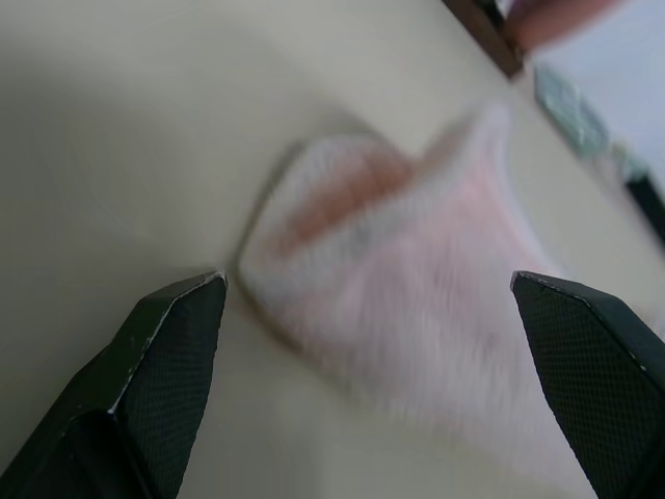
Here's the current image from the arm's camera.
What's farther from the viewpoint: pixel <528, 274> or pixel <628, 418>?
Options: pixel <628, 418> | pixel <528, 274>
=> pixel <528, 274>
What's farther from the viewpoint: pixel <398, 388> or pixel <579, 438>?
Options: pixel <398, 388> | pixel <579, 438>
=> pixel <398, 388>
What's farther from the viewpoint: pixel <621, 418> or pixel <535, 77>?
Options: pixel <621, 418> | pixel <535, 77>
=> pixel <535, 77>
Looking at this photo, what's the depth of pixel <365, 409>?
Options: 48 millimeters | 105 millimeters
=> 105 millimeters
